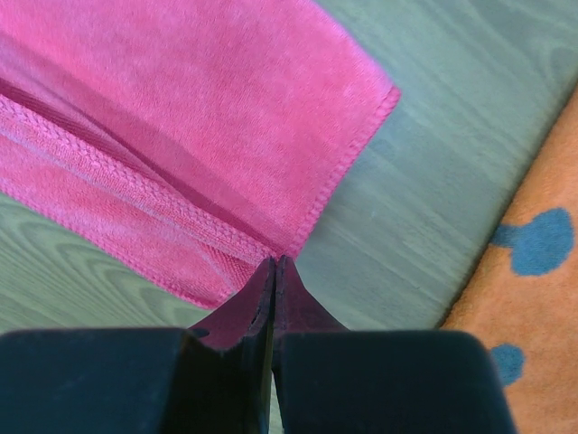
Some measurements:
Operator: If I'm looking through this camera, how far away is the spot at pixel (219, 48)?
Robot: 5.9 inches.
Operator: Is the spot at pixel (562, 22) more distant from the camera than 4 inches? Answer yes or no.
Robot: Yes.
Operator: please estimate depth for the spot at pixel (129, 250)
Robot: 7.1 inches.
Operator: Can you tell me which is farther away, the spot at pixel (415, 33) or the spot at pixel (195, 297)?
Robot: The spot at pixel (195, 297).
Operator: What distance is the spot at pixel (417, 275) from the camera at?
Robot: 7.7 inches.
